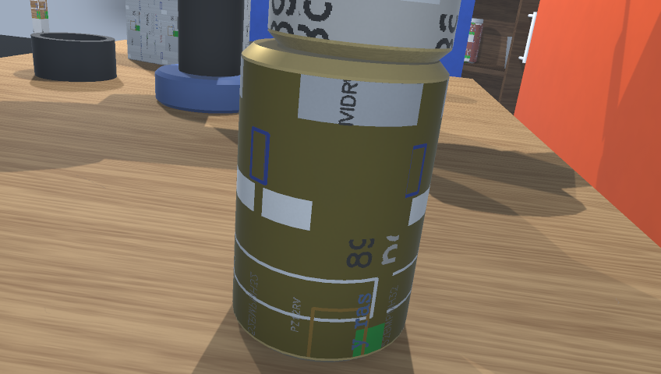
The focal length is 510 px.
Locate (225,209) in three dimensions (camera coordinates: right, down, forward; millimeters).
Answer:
(-64, 14, 308)

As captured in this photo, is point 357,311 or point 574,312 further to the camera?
point 574,312

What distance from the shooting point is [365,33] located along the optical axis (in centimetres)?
15.1

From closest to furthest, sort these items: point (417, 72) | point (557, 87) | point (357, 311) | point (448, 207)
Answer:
point (417, 72), point (357, 311), point (448, 207), point (557, 87)

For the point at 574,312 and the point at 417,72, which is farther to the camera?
the point at 574,312

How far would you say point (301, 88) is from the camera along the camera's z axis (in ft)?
0.498

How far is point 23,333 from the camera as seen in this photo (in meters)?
0.188

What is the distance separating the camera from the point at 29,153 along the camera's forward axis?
0.366 m

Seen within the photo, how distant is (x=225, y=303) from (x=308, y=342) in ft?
0.172

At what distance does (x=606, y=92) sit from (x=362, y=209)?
60.0cm

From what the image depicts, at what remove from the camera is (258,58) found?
6.32 inches

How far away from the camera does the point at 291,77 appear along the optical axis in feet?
0.499

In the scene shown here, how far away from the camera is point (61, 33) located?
26.09 inches

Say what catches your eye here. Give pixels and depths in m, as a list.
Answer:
- can [330, 197]: 0.161 m

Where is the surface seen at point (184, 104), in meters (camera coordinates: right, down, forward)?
(-0.152, -0.086, 0.527)

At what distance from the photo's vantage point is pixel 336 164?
15.7 centimetres

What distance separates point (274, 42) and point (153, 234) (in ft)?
0.455

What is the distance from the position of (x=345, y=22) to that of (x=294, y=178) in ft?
0.164
